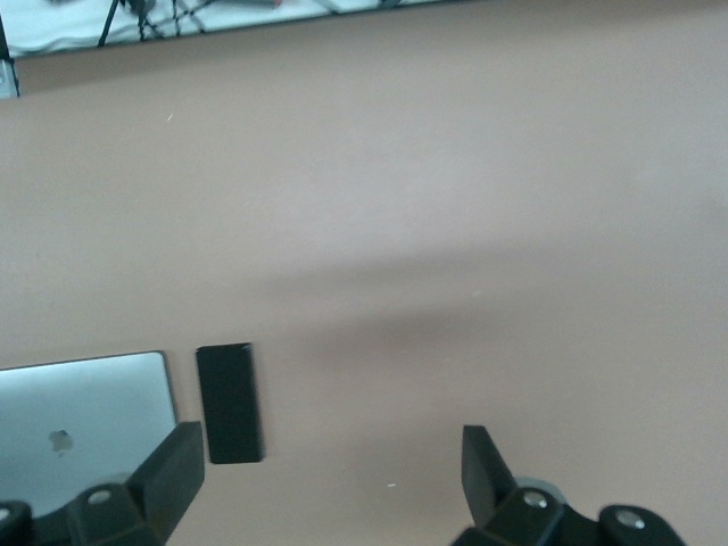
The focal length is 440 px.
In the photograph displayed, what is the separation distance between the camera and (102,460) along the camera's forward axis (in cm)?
58.2

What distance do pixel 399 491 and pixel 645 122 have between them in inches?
21.95

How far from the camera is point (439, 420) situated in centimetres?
57.0

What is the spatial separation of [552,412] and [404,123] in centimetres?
41.1

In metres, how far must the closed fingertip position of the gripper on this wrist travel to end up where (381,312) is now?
0.395

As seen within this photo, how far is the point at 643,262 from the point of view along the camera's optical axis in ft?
1.775

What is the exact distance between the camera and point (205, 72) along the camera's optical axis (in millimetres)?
534

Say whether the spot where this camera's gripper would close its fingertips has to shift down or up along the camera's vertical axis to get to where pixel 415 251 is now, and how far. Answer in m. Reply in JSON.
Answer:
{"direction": "up", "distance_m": 0.088}

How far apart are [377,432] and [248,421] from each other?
0.552ft

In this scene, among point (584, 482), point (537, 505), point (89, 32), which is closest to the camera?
point (537, 505)

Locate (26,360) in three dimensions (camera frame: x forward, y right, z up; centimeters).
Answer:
(57.8, -45.2, -11.3)

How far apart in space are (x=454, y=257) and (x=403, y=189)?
0.106 meters

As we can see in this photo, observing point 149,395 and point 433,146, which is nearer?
point 433,146

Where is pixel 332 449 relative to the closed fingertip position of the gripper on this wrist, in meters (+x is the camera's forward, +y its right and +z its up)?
(0.415, -0.034, -0.171)

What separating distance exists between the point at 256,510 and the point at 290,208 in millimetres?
406

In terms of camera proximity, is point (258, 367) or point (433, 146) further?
point (258, 367)

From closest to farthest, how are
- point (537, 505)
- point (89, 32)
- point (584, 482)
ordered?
point (537, 505) → point (89, 32) → point (584, 482)

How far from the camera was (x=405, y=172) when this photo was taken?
1.768 ft

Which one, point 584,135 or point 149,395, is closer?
point 584,135

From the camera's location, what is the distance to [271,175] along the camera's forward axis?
544 mm

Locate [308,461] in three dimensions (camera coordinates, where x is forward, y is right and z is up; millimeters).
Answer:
(581, -77, -247)

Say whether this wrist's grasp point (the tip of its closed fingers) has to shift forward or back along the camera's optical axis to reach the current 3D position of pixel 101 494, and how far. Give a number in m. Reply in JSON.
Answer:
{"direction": "back", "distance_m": 0.057}

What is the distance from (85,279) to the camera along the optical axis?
565 mm

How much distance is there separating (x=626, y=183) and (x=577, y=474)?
377 mm

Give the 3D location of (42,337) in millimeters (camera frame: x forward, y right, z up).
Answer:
(575, -428, -82)

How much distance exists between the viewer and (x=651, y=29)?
1.683ft

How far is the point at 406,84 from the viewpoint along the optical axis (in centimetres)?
52.8
